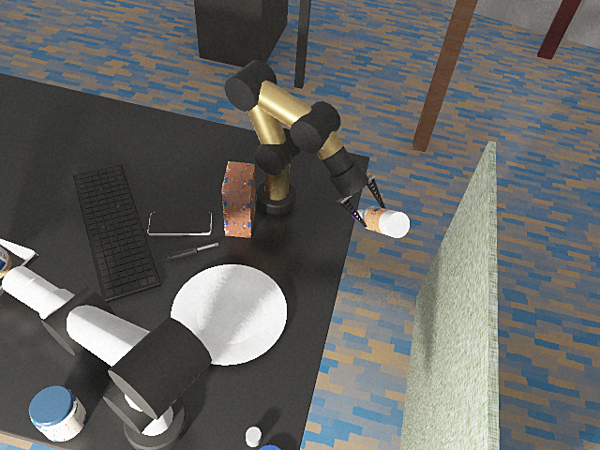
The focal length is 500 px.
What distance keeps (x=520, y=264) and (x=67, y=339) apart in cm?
190.2

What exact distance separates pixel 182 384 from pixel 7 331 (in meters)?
0.669

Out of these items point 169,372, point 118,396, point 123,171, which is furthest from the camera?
point 123,171

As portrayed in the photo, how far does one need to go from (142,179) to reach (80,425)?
2.244 ft

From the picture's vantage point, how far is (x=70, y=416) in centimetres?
93.3

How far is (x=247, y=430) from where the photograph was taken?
980mm

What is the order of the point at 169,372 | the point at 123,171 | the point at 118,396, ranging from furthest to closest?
the point at 123,171
the point at 118,396
the point at 169,372

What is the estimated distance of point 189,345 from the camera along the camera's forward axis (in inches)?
25.87

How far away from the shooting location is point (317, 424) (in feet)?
5.592

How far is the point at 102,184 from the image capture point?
1388 millimetres

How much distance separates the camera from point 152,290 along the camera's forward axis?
120.2 cm

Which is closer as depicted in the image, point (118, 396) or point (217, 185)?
point (118, 396)

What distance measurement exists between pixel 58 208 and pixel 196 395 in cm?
64.7

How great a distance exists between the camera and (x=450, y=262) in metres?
1.554

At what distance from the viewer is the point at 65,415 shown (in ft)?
3.014

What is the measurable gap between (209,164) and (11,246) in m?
0.572

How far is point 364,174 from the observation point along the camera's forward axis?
118.3 cm

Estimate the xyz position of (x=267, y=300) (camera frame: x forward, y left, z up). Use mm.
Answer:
(1193, 76, -180)

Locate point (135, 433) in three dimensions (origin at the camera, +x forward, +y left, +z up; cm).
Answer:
(96.0, 31.0, -39.5)

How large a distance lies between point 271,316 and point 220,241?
26.2cm

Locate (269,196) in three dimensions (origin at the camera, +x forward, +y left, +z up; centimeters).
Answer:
(136.3, 8.2, 7.8)
